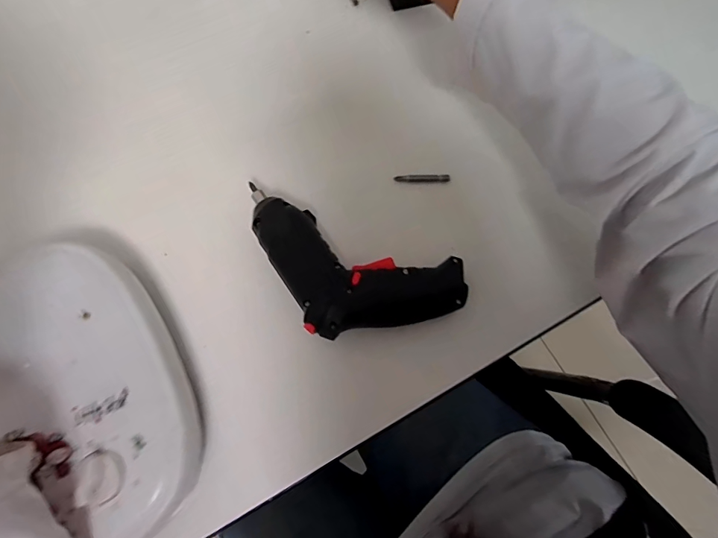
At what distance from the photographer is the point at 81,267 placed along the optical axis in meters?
0.294

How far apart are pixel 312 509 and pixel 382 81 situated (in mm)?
470

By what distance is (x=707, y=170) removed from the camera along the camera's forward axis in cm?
24.8

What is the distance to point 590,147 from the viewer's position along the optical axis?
0.909ft

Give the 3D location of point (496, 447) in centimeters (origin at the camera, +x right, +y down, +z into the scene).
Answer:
(15.1, 19.8, 48.4)

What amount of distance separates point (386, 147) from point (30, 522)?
0.347 meters

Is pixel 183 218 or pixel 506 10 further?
pixel 183 218

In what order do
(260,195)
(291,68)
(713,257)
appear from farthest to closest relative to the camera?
(291,68), (260,195), (713,257)

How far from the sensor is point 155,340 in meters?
0.294

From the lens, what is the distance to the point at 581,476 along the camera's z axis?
1.456 feet

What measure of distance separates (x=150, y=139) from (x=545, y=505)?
50.1cm

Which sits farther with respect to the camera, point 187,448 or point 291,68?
point 291,68

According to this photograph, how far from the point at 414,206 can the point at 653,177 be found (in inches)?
6.68

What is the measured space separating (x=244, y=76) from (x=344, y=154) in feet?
0.411

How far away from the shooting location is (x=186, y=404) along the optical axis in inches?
11.44

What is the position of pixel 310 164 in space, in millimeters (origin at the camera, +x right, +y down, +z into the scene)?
(-43, -92, 373)

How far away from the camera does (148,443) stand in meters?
0.269

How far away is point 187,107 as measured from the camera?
15.37 inches

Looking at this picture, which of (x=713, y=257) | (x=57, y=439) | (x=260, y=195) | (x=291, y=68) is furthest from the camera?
(x=291, y=68)

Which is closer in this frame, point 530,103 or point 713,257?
point 713,257

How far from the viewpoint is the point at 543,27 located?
265mm

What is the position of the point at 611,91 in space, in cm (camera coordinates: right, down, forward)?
(14.9, -10.6, 26.0)

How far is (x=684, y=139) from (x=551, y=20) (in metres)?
0.103
